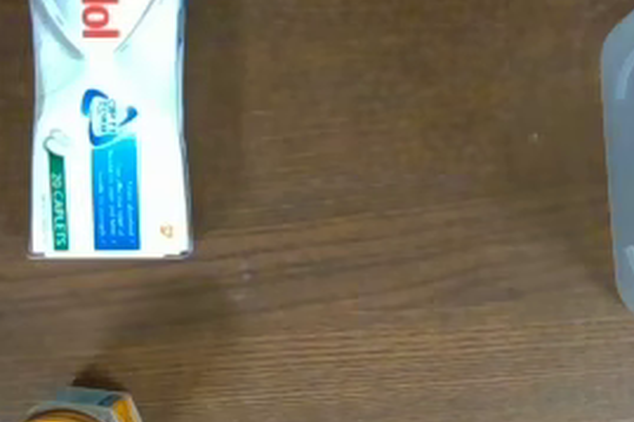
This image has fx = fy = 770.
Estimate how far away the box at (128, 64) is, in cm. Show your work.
True size ≈ 4.4 cm
Edge pixels: (36, 66), (180, 64)
Size in the image = √((180 − 36)² + (66 − 64)²) = 144 px
Depth = focal length × true size / size in the image = 770 × 4.4 / 144 = 23.5 cm
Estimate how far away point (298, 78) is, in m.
0.28
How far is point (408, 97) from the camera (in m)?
0.28
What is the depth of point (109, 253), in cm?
24.4
